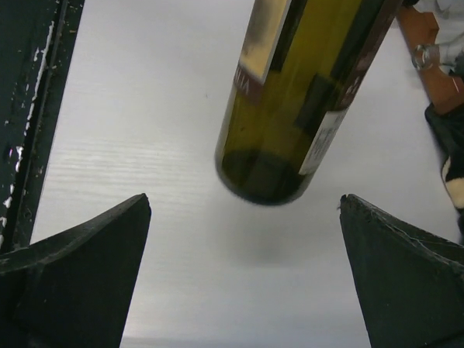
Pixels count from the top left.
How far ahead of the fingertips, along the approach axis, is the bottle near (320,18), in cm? 6.9 centimeters
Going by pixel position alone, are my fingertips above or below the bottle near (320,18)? Below
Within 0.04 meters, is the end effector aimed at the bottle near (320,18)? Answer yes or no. No
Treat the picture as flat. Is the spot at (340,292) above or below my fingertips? Below
